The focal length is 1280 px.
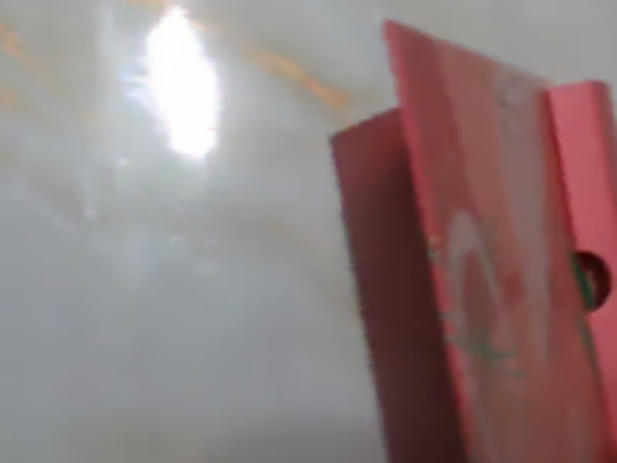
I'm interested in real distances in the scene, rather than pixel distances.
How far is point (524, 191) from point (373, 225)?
90 mm

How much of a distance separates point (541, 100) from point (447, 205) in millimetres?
164

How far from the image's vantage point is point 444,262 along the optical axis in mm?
262

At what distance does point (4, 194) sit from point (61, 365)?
0.061m

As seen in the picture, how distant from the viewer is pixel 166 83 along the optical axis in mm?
456

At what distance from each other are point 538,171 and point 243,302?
0.396 ft

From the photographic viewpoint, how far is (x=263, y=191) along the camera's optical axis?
457mm

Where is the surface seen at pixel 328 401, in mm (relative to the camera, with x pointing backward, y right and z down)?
(-457, 7, 61)

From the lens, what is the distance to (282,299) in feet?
1.499

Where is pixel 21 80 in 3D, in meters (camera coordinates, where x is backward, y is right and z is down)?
(-0.452, -0.097, -0.051)

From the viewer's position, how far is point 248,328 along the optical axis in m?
0.455

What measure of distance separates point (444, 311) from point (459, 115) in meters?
0.063

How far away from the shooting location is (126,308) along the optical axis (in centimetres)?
45.2

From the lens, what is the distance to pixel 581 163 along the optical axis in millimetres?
439

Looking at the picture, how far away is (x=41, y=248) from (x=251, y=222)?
0.071 meters

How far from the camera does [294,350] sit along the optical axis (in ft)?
1.498

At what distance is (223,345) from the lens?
0.455 meters

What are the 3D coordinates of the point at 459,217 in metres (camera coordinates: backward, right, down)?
(-0.281, 0.033, -0.003)

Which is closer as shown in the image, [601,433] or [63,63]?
[601,433]
